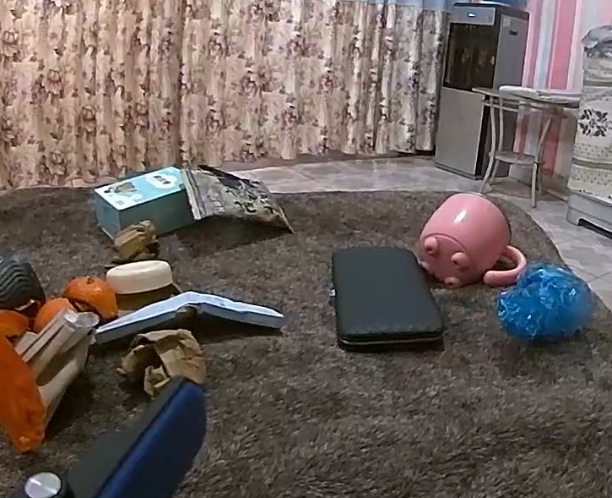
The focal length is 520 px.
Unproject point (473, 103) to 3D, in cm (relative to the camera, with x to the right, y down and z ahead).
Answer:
(93.5, -82.8, 276.5)

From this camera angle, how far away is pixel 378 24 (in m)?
2.79

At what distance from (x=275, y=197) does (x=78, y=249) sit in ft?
0.83

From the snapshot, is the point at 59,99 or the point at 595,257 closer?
the point at 595,257

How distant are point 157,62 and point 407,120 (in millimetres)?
1550

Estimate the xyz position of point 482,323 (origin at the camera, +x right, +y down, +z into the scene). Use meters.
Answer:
(0.139, 0.061, 0.397)

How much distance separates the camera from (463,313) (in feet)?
1.35

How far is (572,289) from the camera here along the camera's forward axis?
0.35m

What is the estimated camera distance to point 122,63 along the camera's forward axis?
2288 mm

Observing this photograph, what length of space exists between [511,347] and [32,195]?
622 millimetres

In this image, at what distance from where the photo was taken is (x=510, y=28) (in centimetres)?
261.4

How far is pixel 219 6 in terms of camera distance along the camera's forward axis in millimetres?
2394

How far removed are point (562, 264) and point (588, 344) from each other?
0.16 meters

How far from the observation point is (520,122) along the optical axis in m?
2.75

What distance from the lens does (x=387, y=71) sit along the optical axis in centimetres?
292.3

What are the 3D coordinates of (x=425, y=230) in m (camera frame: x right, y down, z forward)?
(0.112, -0.017, 0.478)

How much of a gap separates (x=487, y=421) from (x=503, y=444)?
2.0 cm

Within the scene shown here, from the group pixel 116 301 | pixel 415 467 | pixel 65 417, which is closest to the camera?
pixel 415 467

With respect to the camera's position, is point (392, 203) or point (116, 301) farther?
point (392, 203)

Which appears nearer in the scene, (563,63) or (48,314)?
(48,314)

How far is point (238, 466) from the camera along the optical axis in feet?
0.87

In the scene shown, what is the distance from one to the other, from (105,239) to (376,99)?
2.66 meters

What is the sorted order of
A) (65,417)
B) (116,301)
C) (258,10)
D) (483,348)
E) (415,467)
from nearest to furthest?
(415,467), (65,417), (483,348), (116,301), (258,10)
